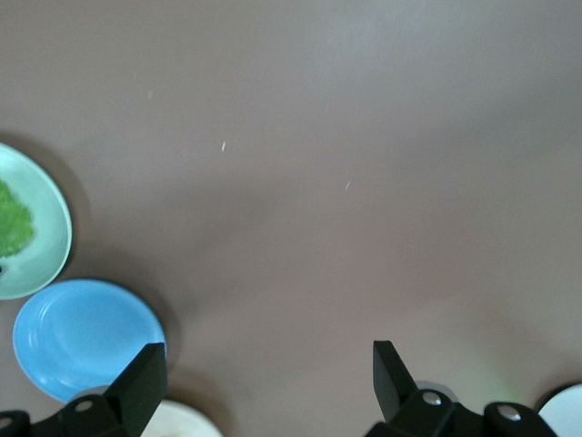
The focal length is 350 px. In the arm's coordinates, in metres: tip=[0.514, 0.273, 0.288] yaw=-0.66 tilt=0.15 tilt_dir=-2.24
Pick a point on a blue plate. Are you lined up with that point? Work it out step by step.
Blue plate: at (79, 331)
Spot straight below the gripper: (282, 205)
Gap right in the picture ≈ -0.282 m
Gap up in the picture ≈ -0.170 m
Picture right, in the arm's axes = (cos(yaw), sin(yaw)) = (cos(-0.66), sin(-0.66)) = (0.790, -0.613)
Picture up, in the arm's axes = (-sin(yaw), cos(yaw)) = (0.613, 0.790)
Move = gap right * picture right + gap up * picture up = -0.282 * (0.790, -0.613) + (-0.170) * (0.613, 0.790) = (-0.327, 0.039) m
New position = tip + move = (0.514, 0.273) + (-0.327, 0.039) = (0.187, 0.312) m
Length of the move = sqrt((-0.327)^2 + 0.039^2) = 0.329 m
Lined up (within 0.02 m)? 0.329 >= 0.02, so no
